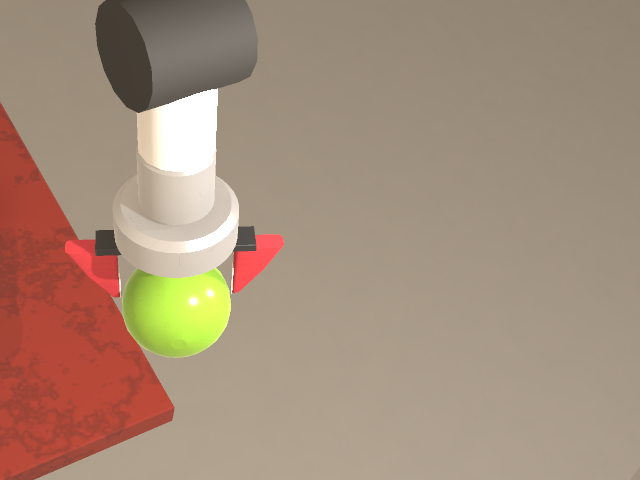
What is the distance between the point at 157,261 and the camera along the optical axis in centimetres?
54.4

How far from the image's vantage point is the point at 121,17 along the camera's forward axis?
448 millimetres

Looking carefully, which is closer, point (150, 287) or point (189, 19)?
point (189, 19)

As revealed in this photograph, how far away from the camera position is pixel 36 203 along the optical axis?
1.058 metres

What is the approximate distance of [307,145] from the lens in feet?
7.711

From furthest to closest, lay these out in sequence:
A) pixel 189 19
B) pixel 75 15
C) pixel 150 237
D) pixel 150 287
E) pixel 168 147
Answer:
pixel 75 15
pixel 150 287
pixel 150 237
pixel 168 147
pixel 189 19

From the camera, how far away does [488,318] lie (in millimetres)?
2109

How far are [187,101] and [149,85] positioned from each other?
3.4 cm

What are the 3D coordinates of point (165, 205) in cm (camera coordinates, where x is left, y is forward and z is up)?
(8.9, 53.2, 2.0)

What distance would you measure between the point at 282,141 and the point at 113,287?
1.760 m

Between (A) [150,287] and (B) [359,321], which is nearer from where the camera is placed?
(A) [150,287]

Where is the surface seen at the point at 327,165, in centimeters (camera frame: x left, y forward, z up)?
(-1.9, 231.9, 18.6)

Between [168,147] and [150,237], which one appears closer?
[168,147]

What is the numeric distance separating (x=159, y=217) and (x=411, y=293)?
1.602m

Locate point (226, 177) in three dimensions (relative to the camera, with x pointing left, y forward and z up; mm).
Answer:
(224, 2217, 149)

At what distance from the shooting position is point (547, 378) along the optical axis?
203.4 centimetres

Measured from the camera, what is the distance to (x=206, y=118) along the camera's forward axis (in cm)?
49.8

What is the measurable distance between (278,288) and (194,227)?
58.73 inches

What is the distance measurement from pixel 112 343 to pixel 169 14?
57.4 centimetres

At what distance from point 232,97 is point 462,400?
0.994 m

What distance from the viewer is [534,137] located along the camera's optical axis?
2569mm

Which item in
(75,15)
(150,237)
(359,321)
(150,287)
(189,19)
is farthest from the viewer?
(75,15)

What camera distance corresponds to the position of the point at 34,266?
1.002m
